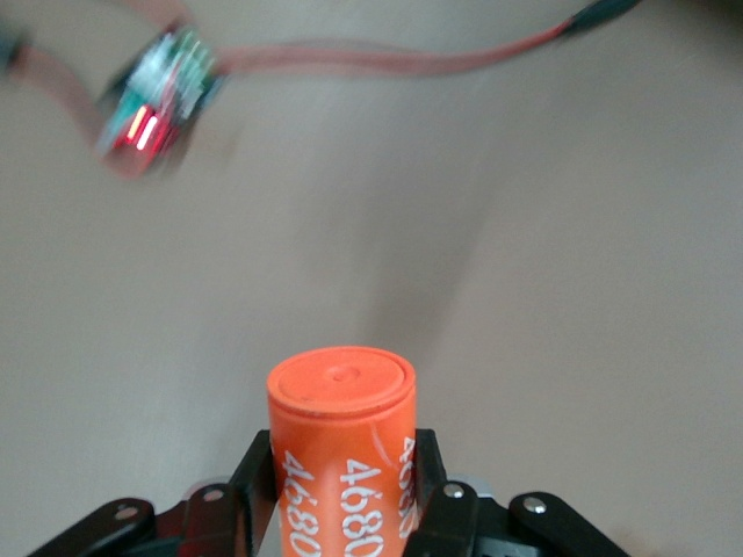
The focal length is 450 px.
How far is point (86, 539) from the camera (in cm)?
9.7
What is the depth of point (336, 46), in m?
0.236
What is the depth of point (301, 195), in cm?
24.5
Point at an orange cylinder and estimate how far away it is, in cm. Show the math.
Location: (341, 403)
Endpoints: (273, 452), (414, 451)
Size in pixels = sqrt((414 - 273)**2 + (452 - 451)**2) = 141 px
True size ~ 4.3 cm
Depth = focal length * true size / size in pixels = 450 * 4.3 / 141 = 13.7 cm
